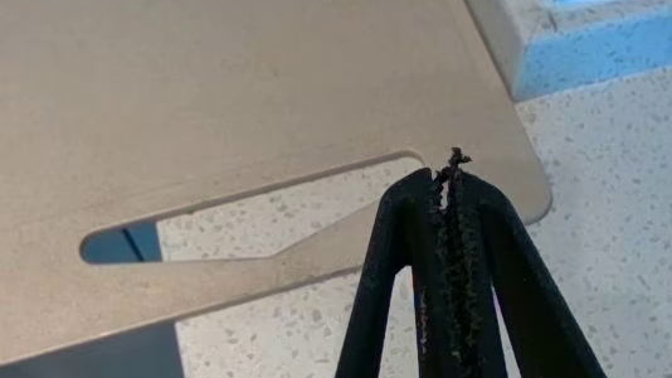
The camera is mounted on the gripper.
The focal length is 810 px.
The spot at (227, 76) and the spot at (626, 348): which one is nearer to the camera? the spot at (626, 348)
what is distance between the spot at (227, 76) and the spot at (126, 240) 9.0 centimeters
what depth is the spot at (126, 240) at 34.9 centimeters
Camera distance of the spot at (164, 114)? 37.4 centimeters
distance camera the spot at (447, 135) 35.8 centimeters
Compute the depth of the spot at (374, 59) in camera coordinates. 38.2 centimeters
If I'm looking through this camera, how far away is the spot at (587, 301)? 31.4 centimeters
